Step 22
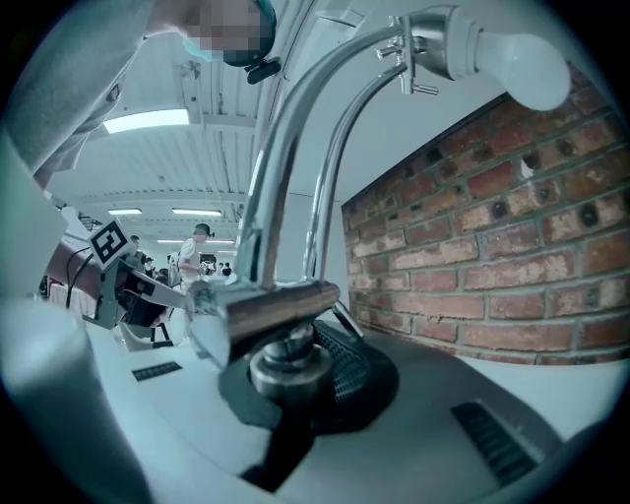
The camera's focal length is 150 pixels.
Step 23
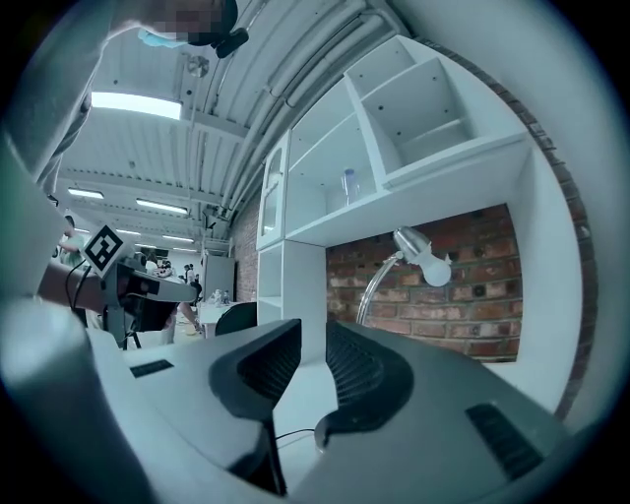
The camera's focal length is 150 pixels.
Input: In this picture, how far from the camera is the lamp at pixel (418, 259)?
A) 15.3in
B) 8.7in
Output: B
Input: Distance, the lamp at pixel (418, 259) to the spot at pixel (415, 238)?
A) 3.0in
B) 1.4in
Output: B
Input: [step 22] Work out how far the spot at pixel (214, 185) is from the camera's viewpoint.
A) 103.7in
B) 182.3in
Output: A
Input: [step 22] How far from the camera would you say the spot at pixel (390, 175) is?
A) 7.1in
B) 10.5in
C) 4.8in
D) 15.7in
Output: D
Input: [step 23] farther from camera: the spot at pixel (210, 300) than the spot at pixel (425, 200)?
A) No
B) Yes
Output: B
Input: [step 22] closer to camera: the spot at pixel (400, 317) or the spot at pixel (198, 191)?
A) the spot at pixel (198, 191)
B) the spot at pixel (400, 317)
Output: B
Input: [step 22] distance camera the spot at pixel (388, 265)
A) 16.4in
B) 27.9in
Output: A
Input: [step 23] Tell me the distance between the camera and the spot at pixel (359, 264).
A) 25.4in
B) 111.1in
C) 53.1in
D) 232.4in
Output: A
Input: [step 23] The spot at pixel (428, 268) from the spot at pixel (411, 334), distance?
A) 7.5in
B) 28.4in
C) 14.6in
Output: C
